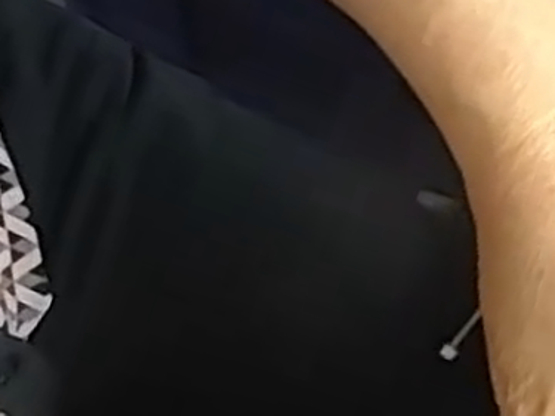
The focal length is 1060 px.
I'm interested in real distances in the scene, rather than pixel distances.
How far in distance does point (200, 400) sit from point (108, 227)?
0.350 ft

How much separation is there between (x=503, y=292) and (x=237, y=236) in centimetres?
22.3

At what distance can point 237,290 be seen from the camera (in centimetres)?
47.3

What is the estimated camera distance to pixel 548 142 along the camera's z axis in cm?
24.5

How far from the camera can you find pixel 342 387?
1.564 feet

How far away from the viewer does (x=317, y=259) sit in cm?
46.6

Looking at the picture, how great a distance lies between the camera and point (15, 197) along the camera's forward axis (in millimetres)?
394

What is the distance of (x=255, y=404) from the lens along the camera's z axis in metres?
0.477

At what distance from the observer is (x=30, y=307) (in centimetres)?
39.4

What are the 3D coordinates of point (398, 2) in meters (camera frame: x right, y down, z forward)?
(0.029, -0.049, 0.256)

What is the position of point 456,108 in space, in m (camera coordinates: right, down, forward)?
(0.043, -0.024, 0.253)

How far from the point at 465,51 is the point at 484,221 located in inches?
1.65

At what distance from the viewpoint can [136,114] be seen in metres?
0.416

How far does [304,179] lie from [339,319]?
0.216 feet

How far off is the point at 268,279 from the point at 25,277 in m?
0.117

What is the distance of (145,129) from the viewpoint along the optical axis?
415 millimetres

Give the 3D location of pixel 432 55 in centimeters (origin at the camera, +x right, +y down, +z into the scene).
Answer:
(3.7, -3.7, 25.4)
